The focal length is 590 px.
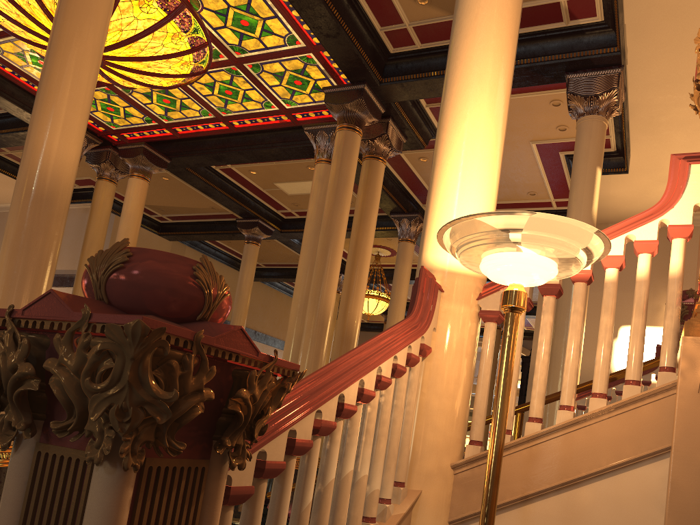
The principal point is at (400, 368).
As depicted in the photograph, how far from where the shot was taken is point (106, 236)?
1476 cm

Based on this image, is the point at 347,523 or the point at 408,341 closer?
the point at 347,523

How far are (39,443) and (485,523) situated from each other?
50.4 inches

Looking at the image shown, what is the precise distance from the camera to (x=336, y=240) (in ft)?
25.8

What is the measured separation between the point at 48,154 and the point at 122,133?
7.65 meters

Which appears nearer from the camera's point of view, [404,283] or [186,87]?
[186,87]

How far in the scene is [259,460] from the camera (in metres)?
1.61

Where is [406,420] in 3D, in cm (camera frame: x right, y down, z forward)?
(5, 23, 261)

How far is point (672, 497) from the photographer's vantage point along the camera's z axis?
87.8 inches

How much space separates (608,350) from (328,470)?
135 centimetres

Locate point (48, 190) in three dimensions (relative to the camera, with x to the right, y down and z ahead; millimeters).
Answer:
(-2459, -1247, 4162)

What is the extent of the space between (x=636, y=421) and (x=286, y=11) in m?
6.88

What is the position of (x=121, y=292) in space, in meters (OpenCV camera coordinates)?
(-0.52, -0.14, 1.12)

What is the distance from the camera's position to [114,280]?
111 cm

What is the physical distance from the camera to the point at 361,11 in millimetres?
6953

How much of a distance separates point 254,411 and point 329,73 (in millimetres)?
8080

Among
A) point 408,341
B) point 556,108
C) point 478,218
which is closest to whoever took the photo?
point 478,218

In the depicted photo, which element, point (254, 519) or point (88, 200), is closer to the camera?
point (254, 519)

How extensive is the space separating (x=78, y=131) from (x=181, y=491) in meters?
4.17

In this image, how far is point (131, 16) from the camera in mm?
7013

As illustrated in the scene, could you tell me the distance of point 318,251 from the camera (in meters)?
7.89

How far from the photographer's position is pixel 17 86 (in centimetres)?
965

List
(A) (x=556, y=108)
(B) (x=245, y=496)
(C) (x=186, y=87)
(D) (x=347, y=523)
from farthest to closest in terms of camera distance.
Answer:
(C) (x=186, y=87), (A) (x=556, y=108), (D) (x=347, y=523), (B) (x=245, y=496)
